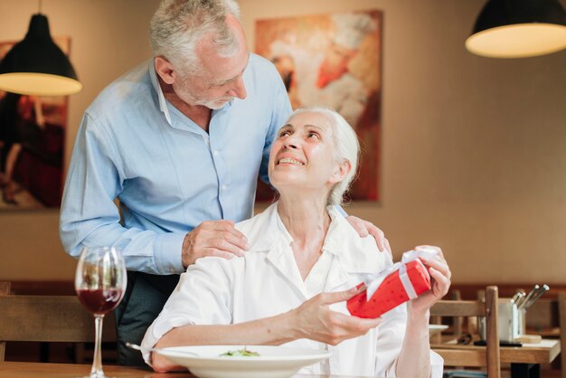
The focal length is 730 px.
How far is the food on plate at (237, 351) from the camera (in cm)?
147.9
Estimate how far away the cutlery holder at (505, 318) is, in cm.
345.3
